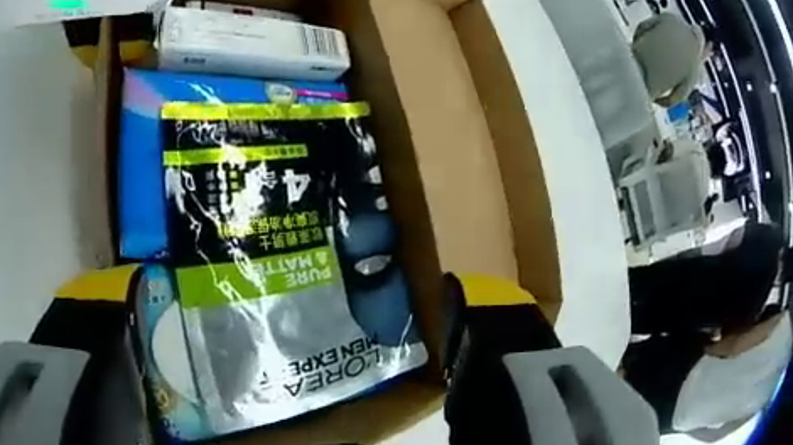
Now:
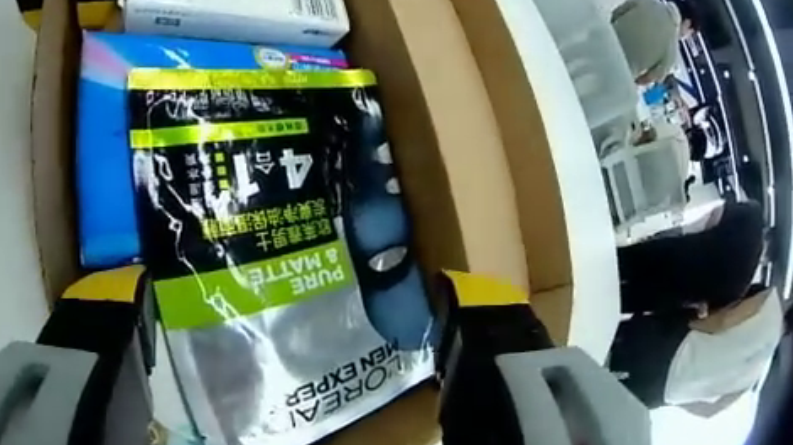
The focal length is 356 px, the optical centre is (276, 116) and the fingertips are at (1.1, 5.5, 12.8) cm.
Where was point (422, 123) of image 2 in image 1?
[408, 149]
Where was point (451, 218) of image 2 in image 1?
[428, 232]
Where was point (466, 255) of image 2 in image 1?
[440, 266]
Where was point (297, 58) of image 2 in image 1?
[302, 92]
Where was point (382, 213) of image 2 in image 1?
[369, 225]
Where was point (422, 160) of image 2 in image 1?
[409, 181]
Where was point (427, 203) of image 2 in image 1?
[411, 218]
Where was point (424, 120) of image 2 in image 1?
[409, 146]
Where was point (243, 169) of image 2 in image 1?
[252, 184]
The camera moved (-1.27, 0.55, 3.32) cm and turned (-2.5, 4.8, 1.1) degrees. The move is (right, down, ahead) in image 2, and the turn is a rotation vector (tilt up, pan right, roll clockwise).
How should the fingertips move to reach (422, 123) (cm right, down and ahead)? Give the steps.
In image 1: (408, 149)
Lens distortion: small
Corrected for the turn = (408, 149) rotated by (2.5, -4.8, -1.1) degrees = (375, 131)
Shift in x = 375 - 422 = -47 px
Pixels from centre = 375 - 276 = 99 px
Depth = (focal length * move right - pixels from centre * move ahead) / shift = (356 * (-1.27) - 99 * 3.32) / (-47) = (-452.12 - 328.68) / (-47) = -780.8 / (-47) = 16.6 cm
Right of the camera ≈ 7.2 cm
Down from the camera ≈ 0.4 cm
From the fingertips = (right, down, depth) - fingertips = (7.2, 0.4, 16.6) - (1.1, 5.5, 12.8) = (6.1, -5.1, 3.8) cm
Between the fingers? no
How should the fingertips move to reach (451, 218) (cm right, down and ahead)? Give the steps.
In image 1: (428, 232)
Lens distortion: large, but it mostly cancels out here
Corrected for the turn = (428, 232) rotated by (2.5, -4.8, -1.1) degrees = (394, 209)
Shift in x = 394 - 451 = -57 px
Pixels from centre = 394 - 276 = 118 px
Depth = (focal length * move right - pixels from centre * move ahead) / shift = (356 * (-1.27) - 118 * 3.32) / (-57) = (-452.12 - 391.76) / (-57) = -843.88 / (-57) = 14.8 cm
Right of the camera ≈ 8.2 cm
Down from the camera ≈ 4.8 cm
From the fingertips = (right, down, depth) - fingertips = (8.2, 4.8, 14.8) - (1.1, 5.5, 12.8) = (7.1, -0.7, 2.0) cm
Between the fingers? no
